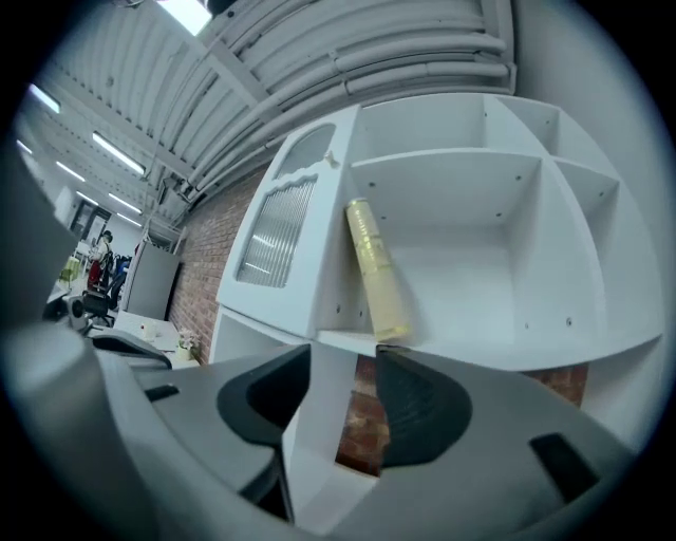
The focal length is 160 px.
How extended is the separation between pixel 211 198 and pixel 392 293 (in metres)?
2.869

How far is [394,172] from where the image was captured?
0.284 meters

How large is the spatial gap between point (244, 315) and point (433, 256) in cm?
47.5

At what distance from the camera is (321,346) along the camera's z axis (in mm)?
229

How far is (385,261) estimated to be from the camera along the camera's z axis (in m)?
0.212

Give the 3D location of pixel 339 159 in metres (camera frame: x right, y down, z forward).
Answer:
(0.001, -0.227, 0.292)

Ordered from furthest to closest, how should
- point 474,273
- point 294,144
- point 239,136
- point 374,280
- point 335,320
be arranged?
point 239,136 → point 294,144 → point 474,273 → point 335,320 → point 374,280

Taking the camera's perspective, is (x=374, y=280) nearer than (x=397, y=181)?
Yes

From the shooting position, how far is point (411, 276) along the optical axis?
1.345 ft

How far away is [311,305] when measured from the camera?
20.8 cm

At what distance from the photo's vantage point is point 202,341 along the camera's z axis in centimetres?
87.0

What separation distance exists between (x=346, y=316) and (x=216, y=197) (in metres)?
2.590

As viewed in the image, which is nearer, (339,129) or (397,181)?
(397,181)

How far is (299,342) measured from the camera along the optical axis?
210 mm

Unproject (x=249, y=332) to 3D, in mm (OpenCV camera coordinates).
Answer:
(-249, 178, 394)

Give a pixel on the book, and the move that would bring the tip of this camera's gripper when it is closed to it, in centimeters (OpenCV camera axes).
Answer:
(376,269), offset (5.7, -5.1, 10.1)

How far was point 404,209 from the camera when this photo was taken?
1.243 ft

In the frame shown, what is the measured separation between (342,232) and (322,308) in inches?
4.91
